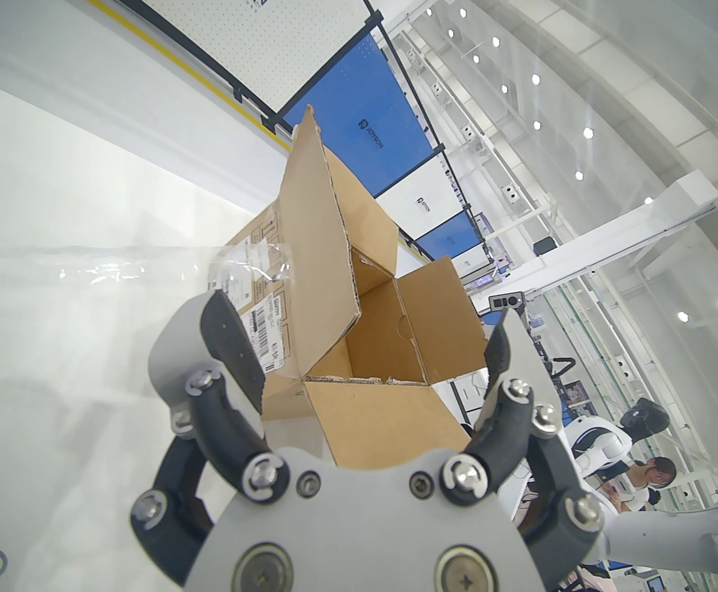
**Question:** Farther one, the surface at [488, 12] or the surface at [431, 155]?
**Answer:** the surface at [488, 12]

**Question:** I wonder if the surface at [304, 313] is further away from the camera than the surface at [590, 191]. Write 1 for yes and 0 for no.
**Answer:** 0

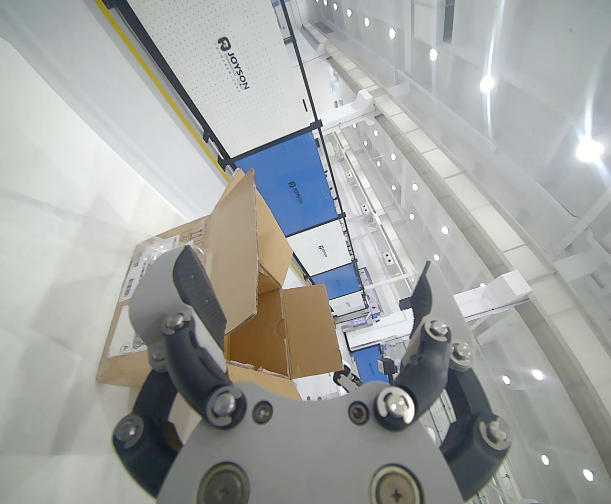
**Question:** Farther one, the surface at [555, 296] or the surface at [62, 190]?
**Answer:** the surface at [555, 296]

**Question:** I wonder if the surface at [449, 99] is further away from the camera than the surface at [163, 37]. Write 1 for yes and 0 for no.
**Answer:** 1

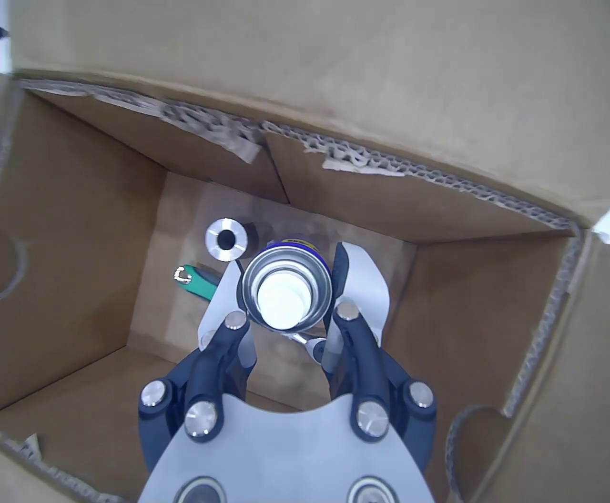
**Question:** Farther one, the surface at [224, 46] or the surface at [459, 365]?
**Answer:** the surface at [459, 365]

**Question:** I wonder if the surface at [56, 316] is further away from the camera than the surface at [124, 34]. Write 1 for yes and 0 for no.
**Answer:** 1

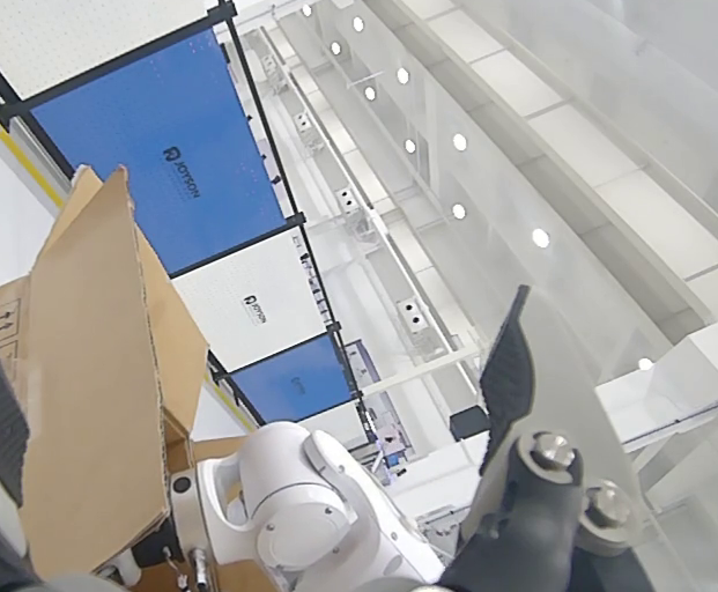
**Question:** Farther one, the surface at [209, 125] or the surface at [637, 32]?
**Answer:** the surface at [637, 32]

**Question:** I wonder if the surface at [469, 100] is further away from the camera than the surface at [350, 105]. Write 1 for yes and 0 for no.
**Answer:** 0

